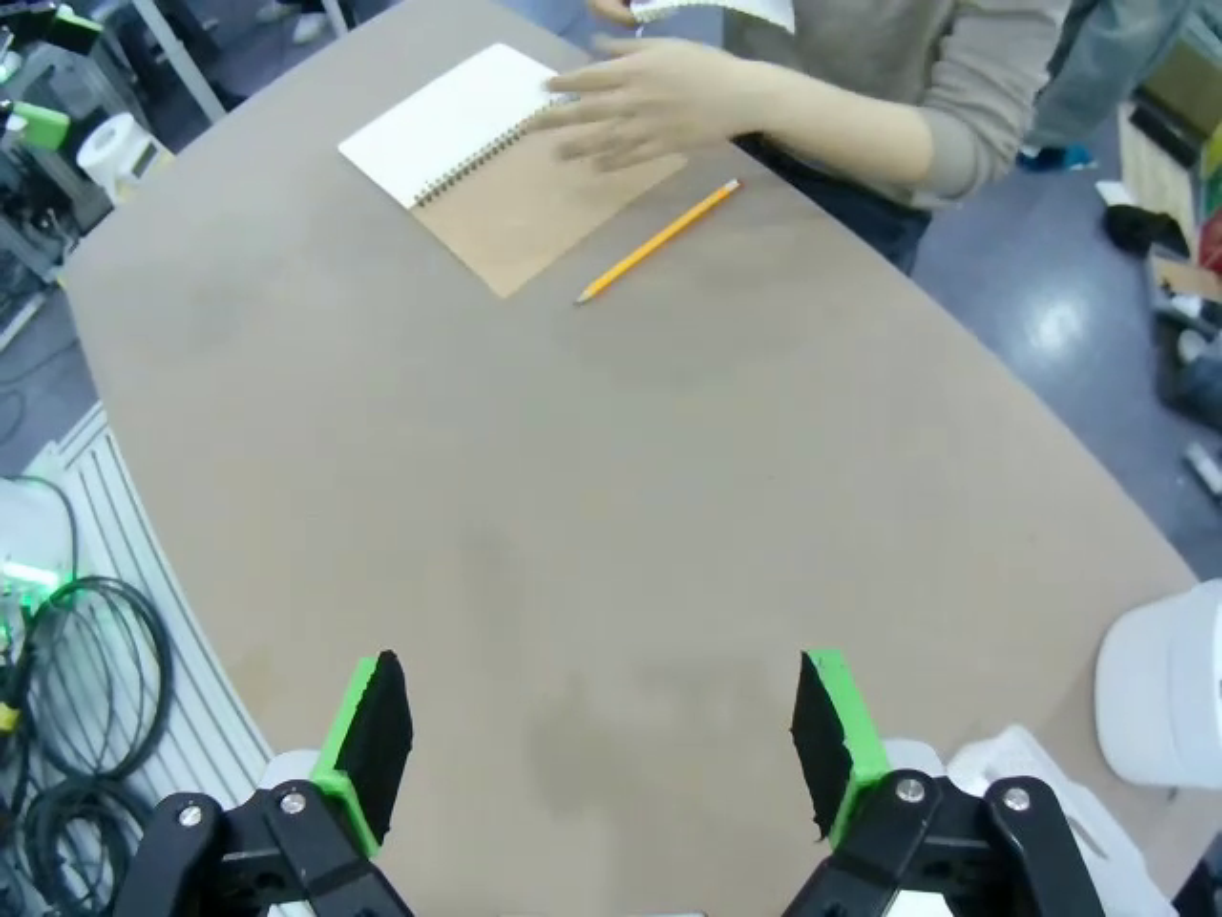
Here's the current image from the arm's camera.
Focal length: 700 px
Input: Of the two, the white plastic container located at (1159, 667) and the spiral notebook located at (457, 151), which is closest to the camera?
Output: the white plastic container
